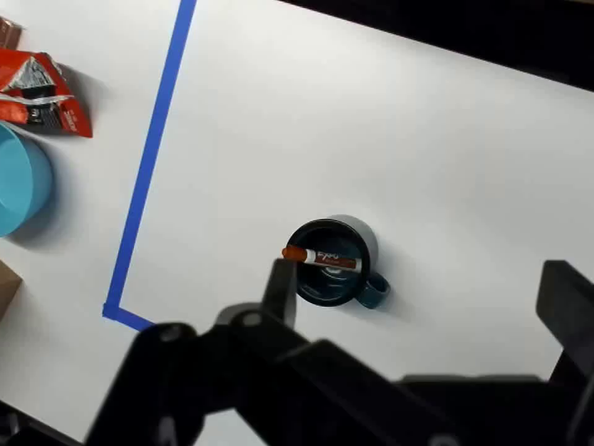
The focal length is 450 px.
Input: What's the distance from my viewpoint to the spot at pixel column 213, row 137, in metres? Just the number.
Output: 0.646
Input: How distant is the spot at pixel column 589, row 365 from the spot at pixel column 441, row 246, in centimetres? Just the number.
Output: 45.3
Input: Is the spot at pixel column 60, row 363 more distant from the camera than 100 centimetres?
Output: no
